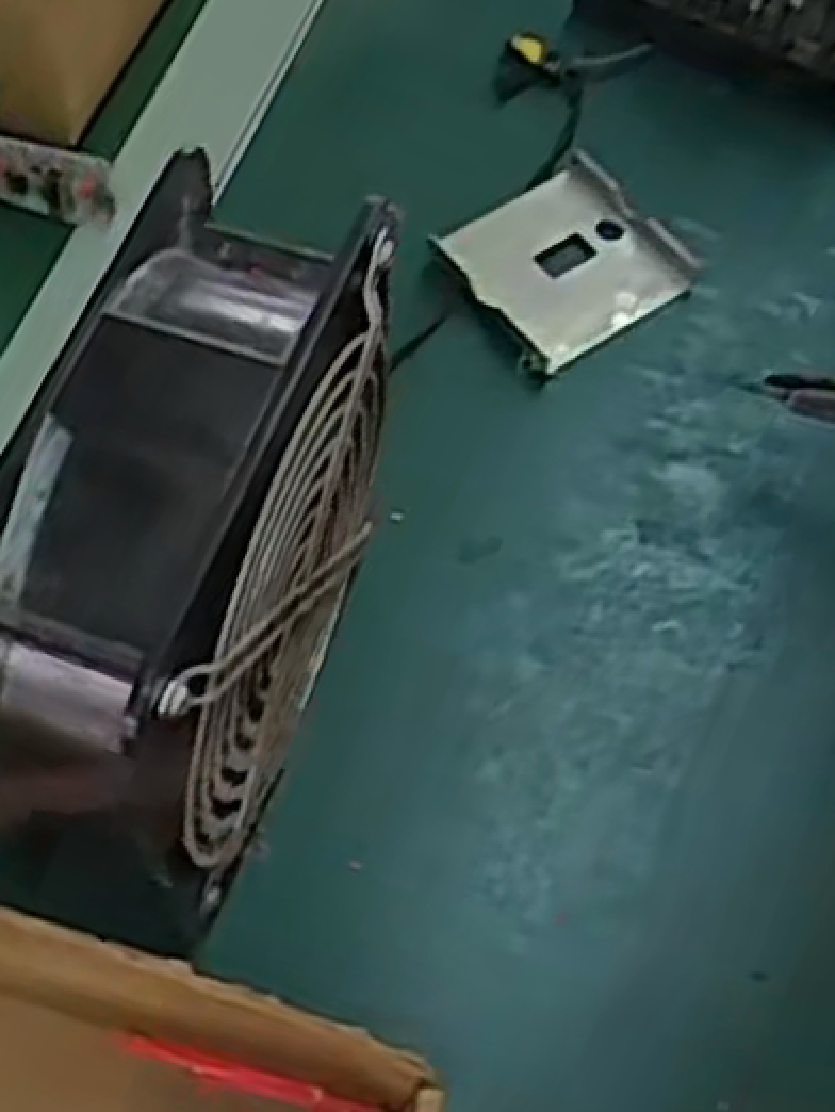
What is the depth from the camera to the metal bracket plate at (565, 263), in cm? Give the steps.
Opposite edges: (500, 319), (658, 221)
Physical size parallel to the image plane ≈ 6.4 cm
Size in pixels = √((658 - 500)² + (319 - 221)²) = 186 px
Focal length ≈ 1530 px
Depth = focal length × physical size / size in pixels = 1530 × 6.4 / 186 = 52.6 cm
